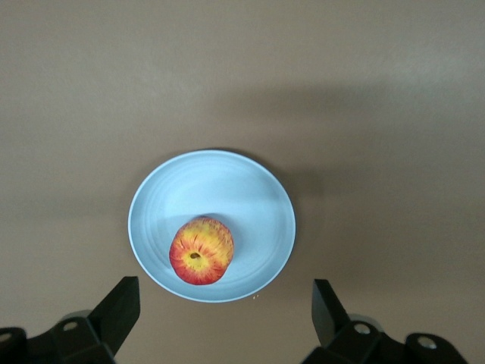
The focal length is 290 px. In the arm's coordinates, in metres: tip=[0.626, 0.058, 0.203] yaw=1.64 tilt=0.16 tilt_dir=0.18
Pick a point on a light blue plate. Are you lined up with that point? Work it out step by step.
Light blue plate: at (221, 185)
Going straight down, the gripper lands at: (233, 195)
Gap right in the picture ≈ -0.013 m
Gap up in the picture ≈ 0.014 m
Picture right, in the arm's axes = (cos(yaw), sin(yaw)) = (cos(1.64), sin(1.64)) = (-0.069, 0.998)
Picture up, in the arm's axes = (-sin(yaw), cos(yaw)) = (-0.998, -0.069)
Move = gap right · picture right + gap up · picture up = -0.013 · (-0.069, 0.998) + 0.014 · (-0.998, -0.069) = (-0.013, -0.014) m
New position = tip + move = (0.626, 0.058) + (-0.013, -0.014) = (0.613, 0.044) m
Distance to move = √((-0.013)² + (-0.014)²) = 0.019 m
Lined up (within 0.02 m)? 0.019 < 0.02, so yes
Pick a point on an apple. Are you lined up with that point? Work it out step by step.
Apple: at (201, 253)
Going straight down, the gripper lands at: (233, 195)
Gap right in the picture ≈ -0.034 m
Gap up in the picture ≈ -0.047 m
Picture right, in the arm's axes = (cos(yaw), sin(yaw)) = (cos(1.64), sin(1.64)) = (-0.069, 0.998)
Picture up, in the arm's axes = (-sin(yaw), cos(yaw)) = (-0.998, -0.069)
Move = gap right · picture right + gap up · picture up = -0.034 · (-0.069, 0.998) + (-0.047) · (-0.998, -0.069) = (0.049, -0.031) m
New position = tip + move = (0.626, 0.058) + (0.049, -0.031) = (0.675, 0.027) m
Distance to move = √(0.049² + (-0.031)²) = 0.058 m
Lined up (within 0.02 m)? 0.058 ≥ 0.02, so no
